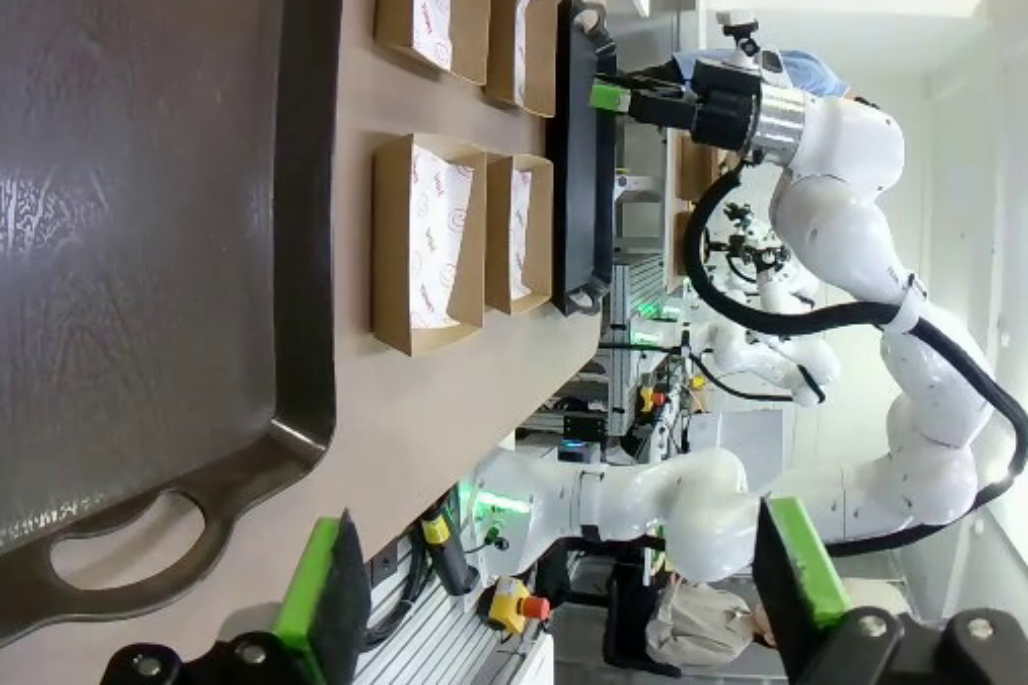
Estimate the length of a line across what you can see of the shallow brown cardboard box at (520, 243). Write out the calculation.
Physical size ≈ 15.2 cm
Opposite edges: (520, 157), (520, 313)
Size in the image = 313 - 157 = 156 px
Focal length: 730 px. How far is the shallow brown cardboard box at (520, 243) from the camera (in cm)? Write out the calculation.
Depth = focal length · physical size / size in the image = 730 · 15.2 / 156 = 71.1 cm
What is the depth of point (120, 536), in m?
0.24
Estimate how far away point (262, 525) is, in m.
0.34
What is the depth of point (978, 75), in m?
3.96
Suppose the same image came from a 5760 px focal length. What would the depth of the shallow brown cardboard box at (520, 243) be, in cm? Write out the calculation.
Depth = focal length · physical size / size in the image = 5760 · 15.2 / 156 = 561.2 cm
